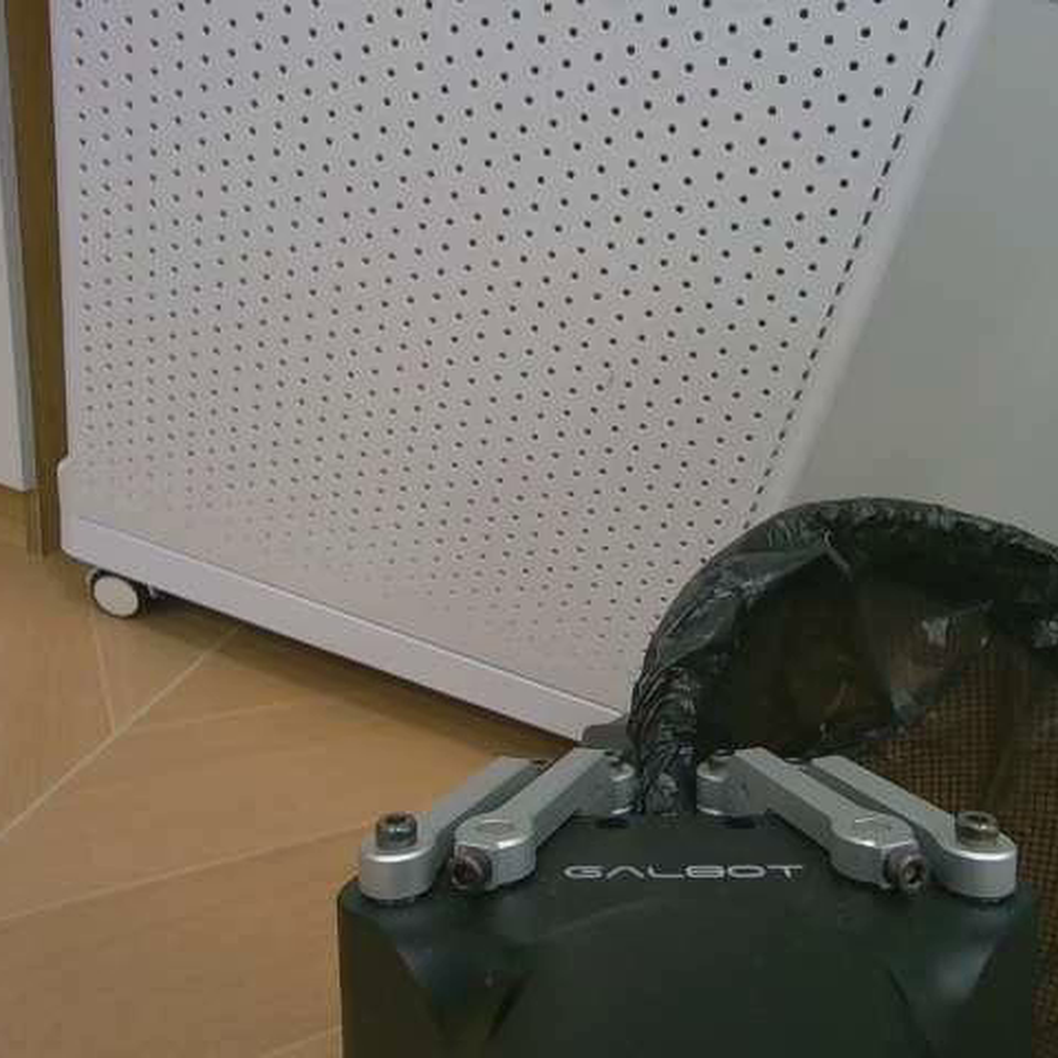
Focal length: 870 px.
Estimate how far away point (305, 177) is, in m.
0.545
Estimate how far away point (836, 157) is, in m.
0.481
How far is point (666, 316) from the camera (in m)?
0.538
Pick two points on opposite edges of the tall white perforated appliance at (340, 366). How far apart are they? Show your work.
Actual span: about 55.9 cm
Opposite edges: (67, 366), (840, 366)
Apparent span = 840 - 67 = 773 px
